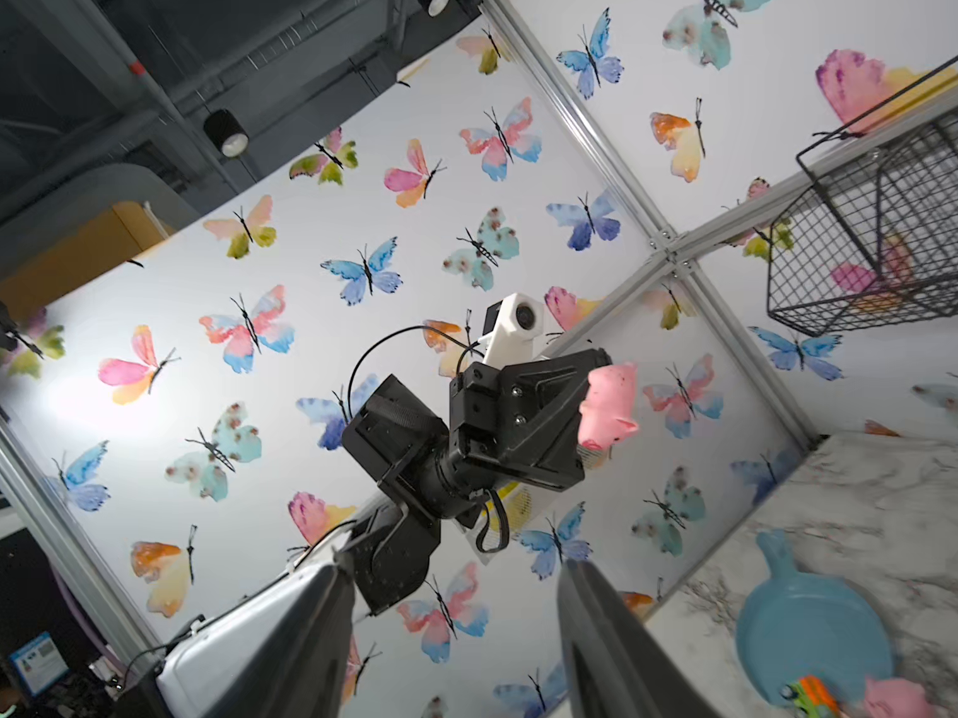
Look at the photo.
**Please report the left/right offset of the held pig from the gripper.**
0.09m to the right

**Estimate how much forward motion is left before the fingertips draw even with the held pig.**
about 0.13m

